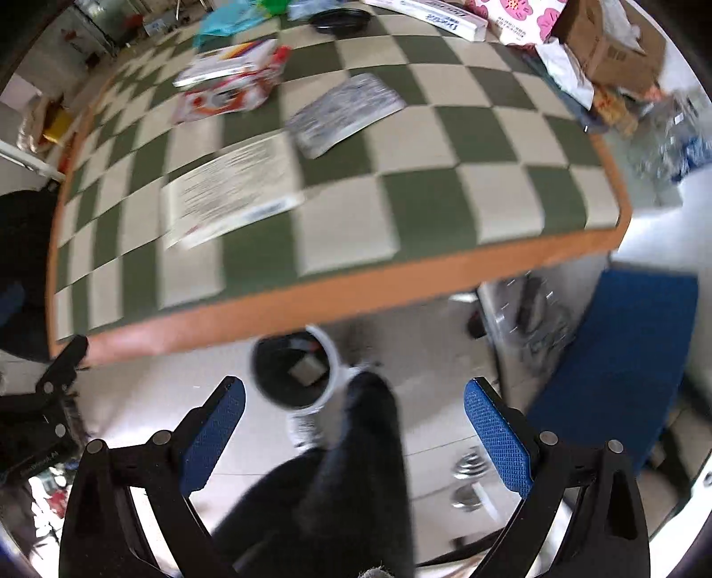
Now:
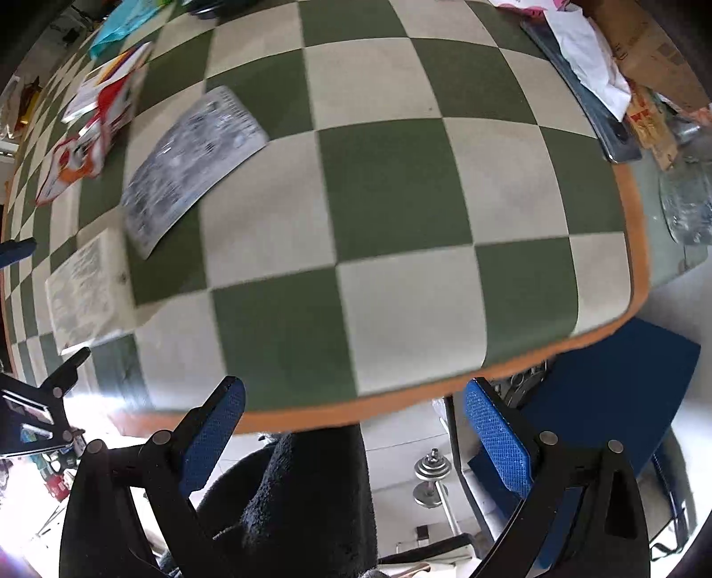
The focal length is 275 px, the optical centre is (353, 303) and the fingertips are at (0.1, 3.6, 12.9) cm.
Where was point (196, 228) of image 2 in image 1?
[360, 143]
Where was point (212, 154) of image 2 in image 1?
[374, 105]
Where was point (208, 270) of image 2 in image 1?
[376, 164]
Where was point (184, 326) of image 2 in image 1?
[354, 196]
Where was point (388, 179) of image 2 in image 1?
[474, 131]
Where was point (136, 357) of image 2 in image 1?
[294, 225]
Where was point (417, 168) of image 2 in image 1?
[485, 128]
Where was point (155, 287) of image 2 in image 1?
[328, 173]
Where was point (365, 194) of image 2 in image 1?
[464, 136]
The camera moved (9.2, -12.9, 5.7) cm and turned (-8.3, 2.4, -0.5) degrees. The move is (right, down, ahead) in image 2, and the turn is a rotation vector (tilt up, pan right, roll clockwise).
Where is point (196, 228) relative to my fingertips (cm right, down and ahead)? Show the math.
Same point in image 1: (360, 143)
Lens distortion: too large to triangulate
Estimated depth ≈ 13.2 cm
Right of the camera ≈ -8.8 cm
Down from the camera ≈ -4.2 cm
From the fingertips = (right, down, depth) - fingertips = (-8.8, -4.2, 13.2) - (0.1, 3.6, 12.9) = (-8.9, -7.8, 0.3) cm
Between the fingers? no
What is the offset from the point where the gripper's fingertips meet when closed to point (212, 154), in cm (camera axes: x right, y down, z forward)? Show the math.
Same point in image 1: (374, 105)
Lens distortion: too large to triangulate
Estimated depth ≈ 12.4 cm
Right of the camera ≈ -8.0 cm
Down from the camera ≈ -8.4 cm
From the fingertips = (right, down, depth) - fingertips = (-8.0, -8.4, 12.4) - (0.1, 3.6, 12.9) = (-8.1, -12.0, -0.5) cm
Between the fingers? no
